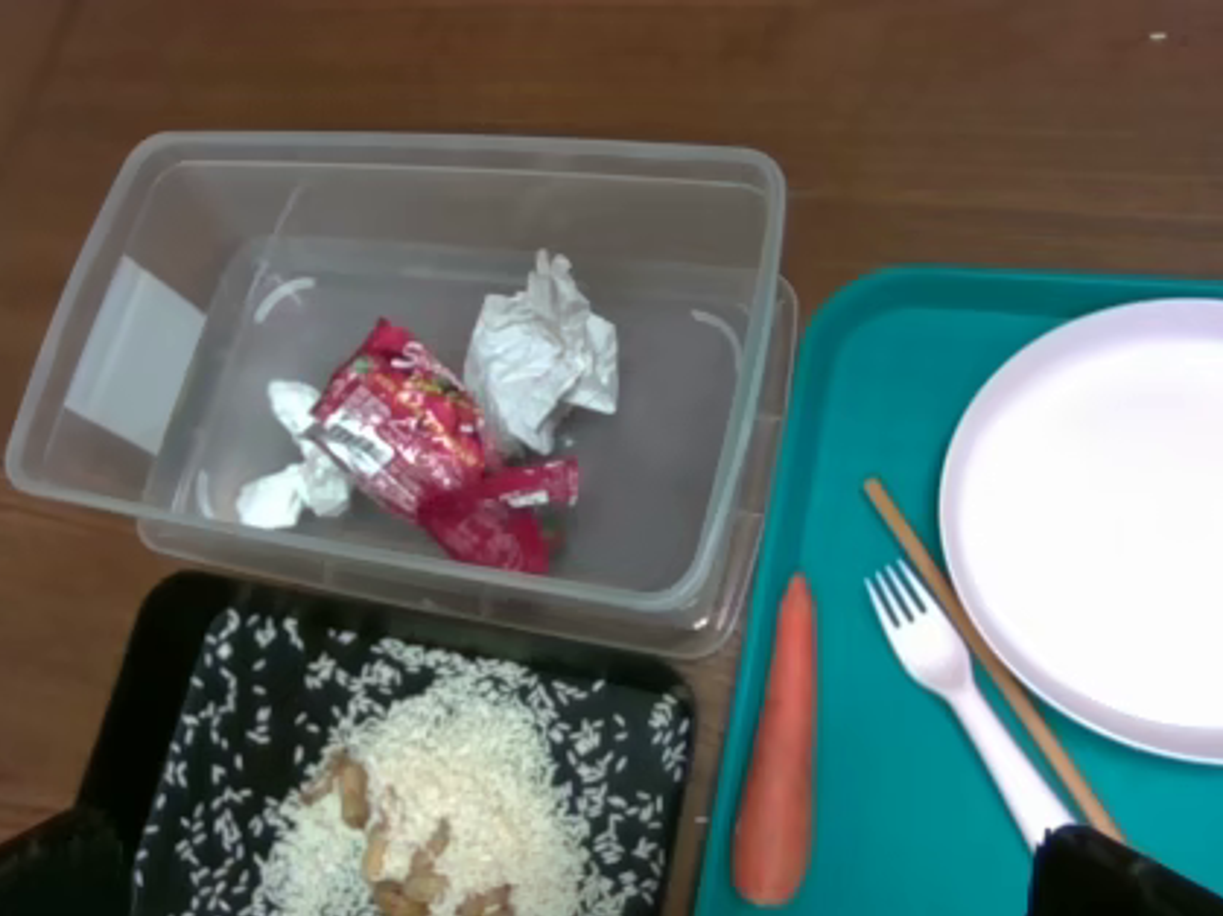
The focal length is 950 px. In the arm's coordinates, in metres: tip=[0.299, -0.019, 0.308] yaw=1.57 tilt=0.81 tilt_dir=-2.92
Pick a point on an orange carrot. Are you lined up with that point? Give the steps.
Orange carrot: at (774, 800)
Where the gripper would land if it went straight down: (748, 856)
Gap right in the picture ~ 0.011 m
Gap up in the picture ~ 0.020 m
Picture right, in the arm's axes = (cos(yaw), sin(yaw)) = (cos(1.57), sin(1.57)) = (0.001, 1.000)
Picture up, in the arm's axes = (-sin(yaw), cos(yaw)) = (-1.000, 0.001)
Move = gap right * picture right + gap up * picture up = 0.011 * (0.001, 1.000) + 0.020 * (-1.000, 0.001) = (-0.020, 0.011) m
Target = tip + move = (0.299, -0.019) + (-0.020, 0.011) = (0.279, -0.008) m
Distance to move = sqrt((-0.020)**2 + 0.011**2) = 0.023 m
Lined up (within 0.02 m)? 0.023 >= 0.02, so no
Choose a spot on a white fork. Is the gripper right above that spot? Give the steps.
White fork: at (923, 640)
Where the gripper would land if it went straight down: (748, 856)
Gap right in the picture ~ 0.073 m
Gap up in the picture ~ 0.083 m
Picture right, in the arm's axes = (cos(yaw), sin(yaw)) = (cos(1.57), sin(1.57)) = (0.001, 1.000)
Picture up, in the arm's axes = (-sin(yaw), cos(yaw)) = (-1.000, 0.001)
Move = gap right * picture right + gap up * picture up = 0.073 * (0.001, 1.000) + 0.083 * (-1.000, 0.001) = (-0.083, 0.073) m
Target = tip + move = (0.299, -0.019) + (-0.083, 0.073) = (0.216, 0.054) m
Distance to move = sqrt((-0.083)**2 + 0.073**2) = 0.111 m
Lined up (within 0.02 m)? 0.111 >= 0.02, so no
